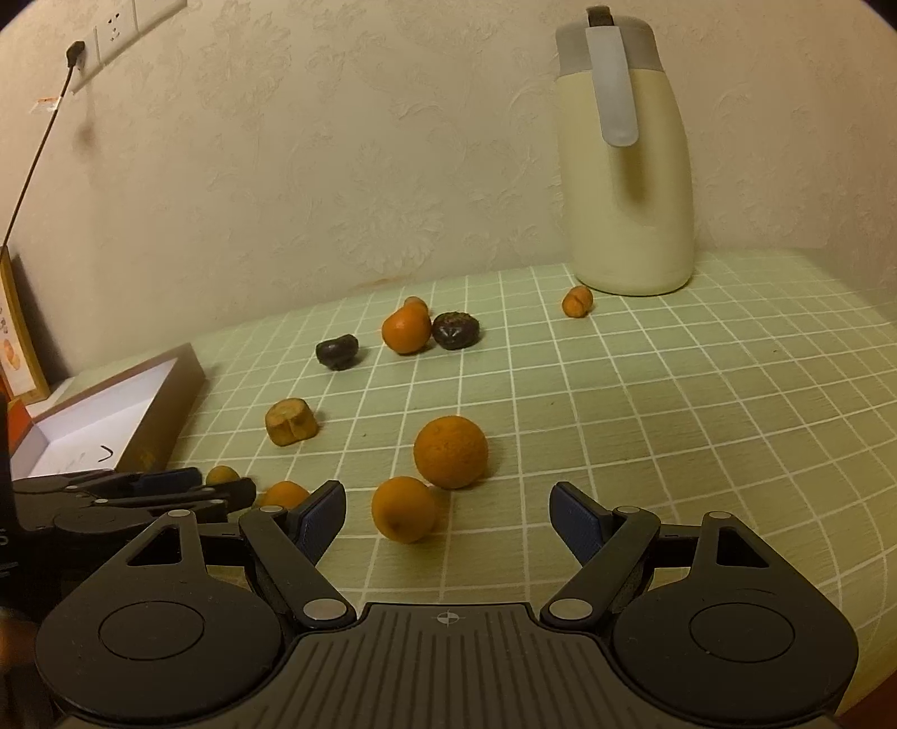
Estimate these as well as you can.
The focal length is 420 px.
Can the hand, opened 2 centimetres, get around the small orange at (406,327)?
no
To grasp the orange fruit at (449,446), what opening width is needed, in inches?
approx. 1.5 inches
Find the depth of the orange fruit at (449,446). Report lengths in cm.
approx. 20.8 centimetres
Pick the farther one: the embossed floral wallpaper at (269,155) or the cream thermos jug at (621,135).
the embossed floral wallpaper
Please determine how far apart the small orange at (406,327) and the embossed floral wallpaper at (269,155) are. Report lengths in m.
approx. 0.306 metres
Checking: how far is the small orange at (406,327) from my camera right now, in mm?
approx. 333 millimetres
